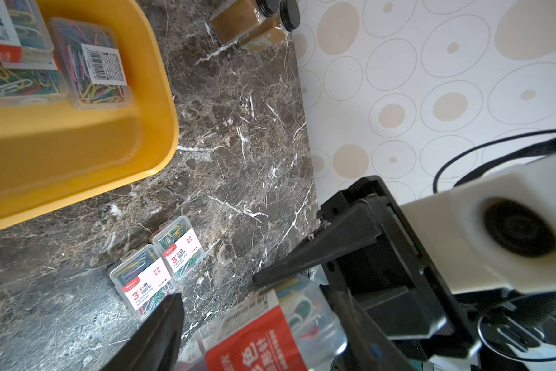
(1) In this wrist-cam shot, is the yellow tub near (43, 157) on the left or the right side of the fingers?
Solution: Left.
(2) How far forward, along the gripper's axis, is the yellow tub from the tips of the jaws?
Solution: 4.6 inches.
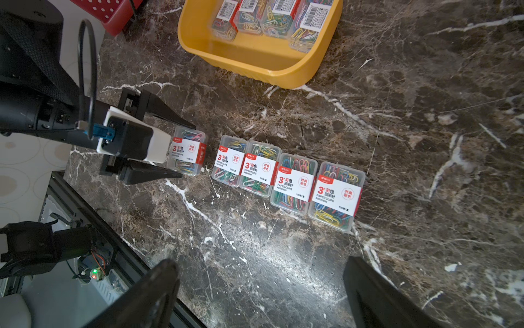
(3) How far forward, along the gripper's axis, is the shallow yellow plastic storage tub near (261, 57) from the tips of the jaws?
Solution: 11.2 inches.
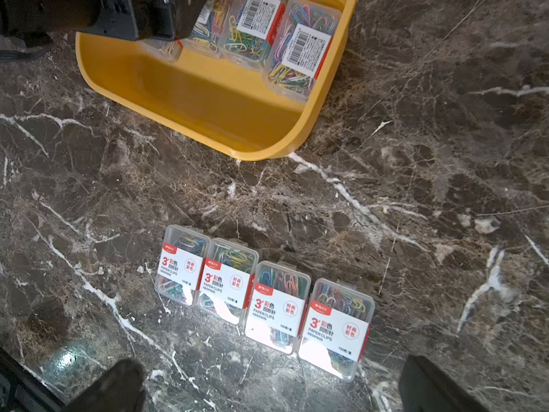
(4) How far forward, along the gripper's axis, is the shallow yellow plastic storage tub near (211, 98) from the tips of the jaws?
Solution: 9.6 inches.
